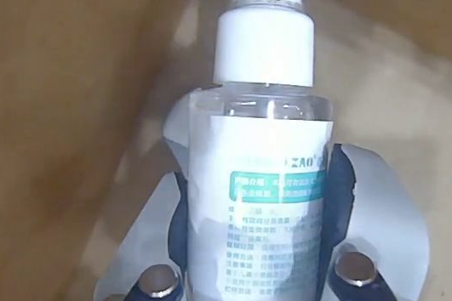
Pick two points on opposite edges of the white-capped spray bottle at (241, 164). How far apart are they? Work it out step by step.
Real span ≈ 3.8 cm
Opposite edges: (189, 161), (326, 169)
Apparent span = sqrt((326 - 189)^2 + (169 - 161)^2) = 137 px
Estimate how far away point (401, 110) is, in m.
0.178
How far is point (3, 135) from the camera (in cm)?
11.2
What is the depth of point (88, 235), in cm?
20.7
